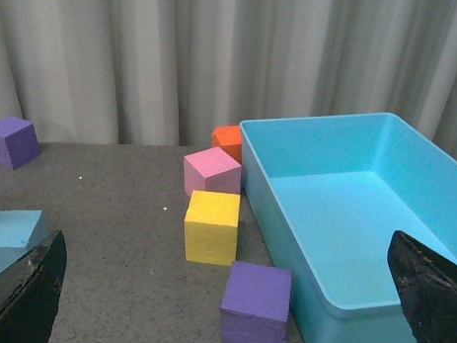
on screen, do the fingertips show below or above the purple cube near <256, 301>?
above
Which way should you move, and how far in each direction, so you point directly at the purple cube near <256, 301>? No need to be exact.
5 cm right, 22 cm down
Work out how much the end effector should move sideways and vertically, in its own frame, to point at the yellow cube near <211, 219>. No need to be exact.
2 cm right, 21 cm down
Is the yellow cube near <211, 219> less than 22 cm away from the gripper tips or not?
no
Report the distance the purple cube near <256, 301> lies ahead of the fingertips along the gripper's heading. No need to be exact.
16 cm
